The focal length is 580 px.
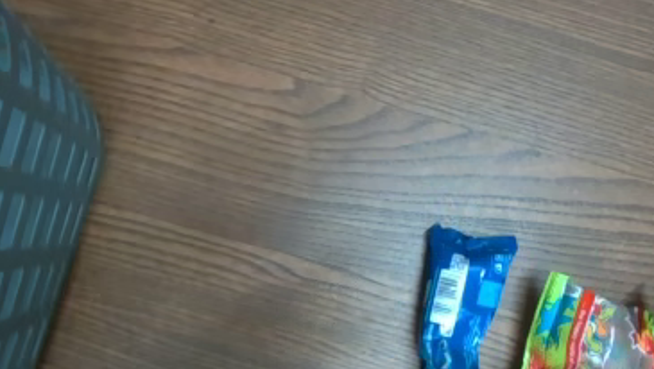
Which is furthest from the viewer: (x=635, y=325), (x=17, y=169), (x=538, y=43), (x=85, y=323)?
(x=538, y=43)

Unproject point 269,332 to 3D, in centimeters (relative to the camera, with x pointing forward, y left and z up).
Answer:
(40.3, 3.9, -10.3)

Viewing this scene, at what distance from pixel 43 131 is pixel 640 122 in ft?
1.297

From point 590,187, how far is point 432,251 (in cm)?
13.2

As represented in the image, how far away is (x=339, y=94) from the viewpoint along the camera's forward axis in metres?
0.423

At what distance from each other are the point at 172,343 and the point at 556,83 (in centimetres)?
33.3

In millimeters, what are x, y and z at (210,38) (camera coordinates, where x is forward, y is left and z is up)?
(427, 81, 103)

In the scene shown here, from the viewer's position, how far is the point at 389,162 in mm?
418

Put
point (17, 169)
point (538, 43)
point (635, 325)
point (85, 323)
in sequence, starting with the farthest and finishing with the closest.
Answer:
point (538, 43)
point (85, 323)
point (635, 325)
point (17, 169)

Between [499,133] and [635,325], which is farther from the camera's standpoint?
[499,133]

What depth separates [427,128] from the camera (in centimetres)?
42.2

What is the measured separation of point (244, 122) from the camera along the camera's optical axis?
42.0 centimetres

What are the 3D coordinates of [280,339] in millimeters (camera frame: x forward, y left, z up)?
(403, 32, -108)

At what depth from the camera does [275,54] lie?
426 millimetres

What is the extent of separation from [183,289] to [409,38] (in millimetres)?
240

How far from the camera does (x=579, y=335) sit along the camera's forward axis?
35.4 centimetres

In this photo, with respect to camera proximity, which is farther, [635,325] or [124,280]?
[124,280]

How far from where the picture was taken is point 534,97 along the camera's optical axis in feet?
1.395

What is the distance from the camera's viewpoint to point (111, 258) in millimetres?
408

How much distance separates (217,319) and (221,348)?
0.78 inches

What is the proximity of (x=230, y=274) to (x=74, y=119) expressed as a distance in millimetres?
144

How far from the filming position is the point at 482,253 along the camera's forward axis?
0.388 m

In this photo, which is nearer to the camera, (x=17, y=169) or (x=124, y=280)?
(x=17, y=169)
